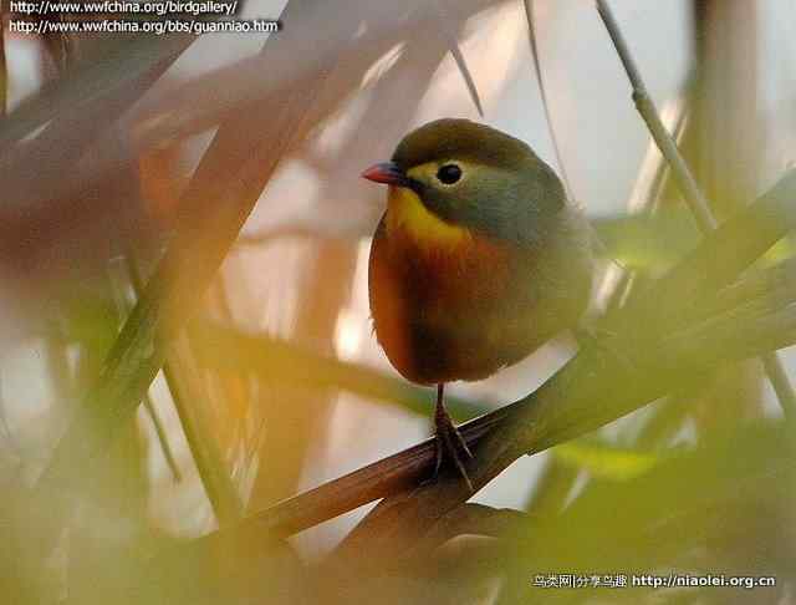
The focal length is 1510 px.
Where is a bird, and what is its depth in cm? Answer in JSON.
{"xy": [472, 260], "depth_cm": 43.6}
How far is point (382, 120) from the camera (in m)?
0.447
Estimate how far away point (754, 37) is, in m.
0.452
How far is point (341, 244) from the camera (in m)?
0.452
